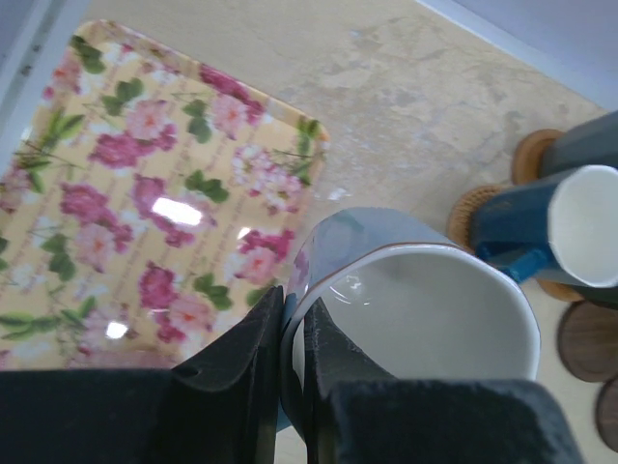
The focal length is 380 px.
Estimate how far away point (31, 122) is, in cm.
27.3
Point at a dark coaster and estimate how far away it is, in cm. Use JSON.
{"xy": [589, 326], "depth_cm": 39.0}
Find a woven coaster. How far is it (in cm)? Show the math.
Location: (533, 145)
Opposite edges: (517, 146), (541, 159)
Size in pixels = √((541 - 517)² + (159 - 146)²) = 27 px
Physical size ≈ 2.8 cm
Depth = focal length × physical size / size in pixels = 380 × 2.8 / 27 = 39.4 cm
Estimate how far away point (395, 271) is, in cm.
17.9
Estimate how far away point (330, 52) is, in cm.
34.1
